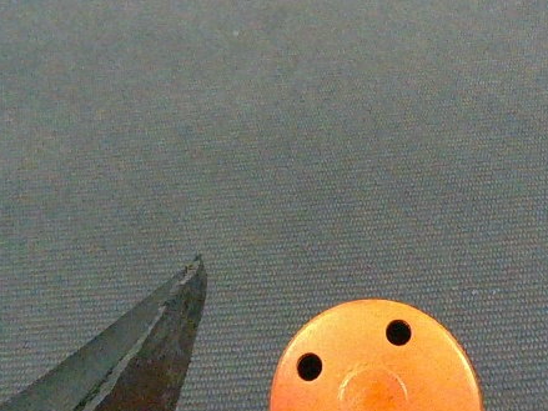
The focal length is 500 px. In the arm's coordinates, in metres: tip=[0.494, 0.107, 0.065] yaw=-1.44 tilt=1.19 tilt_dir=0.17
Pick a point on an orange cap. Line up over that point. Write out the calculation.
Orange cap: pixel (375, 386)
Going straight down, the gripper lands at: (392, 319)
Gap right in the image ≈ -0.004 m
Gap up in the image ≈ -0.014 m
Image right, in the arm's axes = (cos(yaw), sin(yaw)) = (cos(-1.44), sin(-1.44)) = (0.130, -0.991)
Image up, in the arm's axes = (-sin(yaw), cos(yaw)) = (0.991, 0.130)
Move = gap right * image right + gap up * image up = -0.004 * (0.130, -0.991) + (-0.014) * (0.991, 0.130) = (-0.014, 0.002) m
Goal = tip + move = (0.494, 0.107) + (-0.014, 0.002) = (0.480, 0.109) m
Distance to move = sqrt((-0.014)^2 + 0.002^2) = 0.014 m
Lined up already (within 0.02 m)? 0.014 < 0.02, so yes
